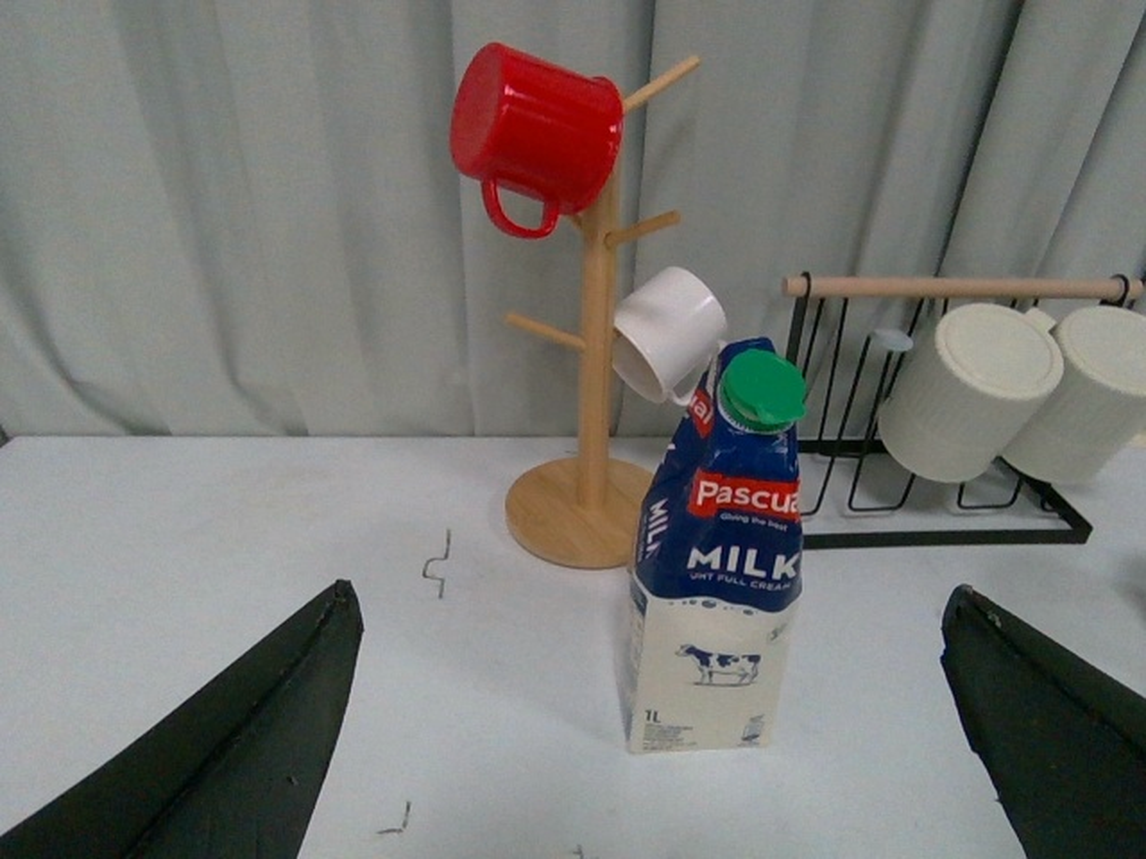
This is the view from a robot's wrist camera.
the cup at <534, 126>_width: 0.091m
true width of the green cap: 0.031m
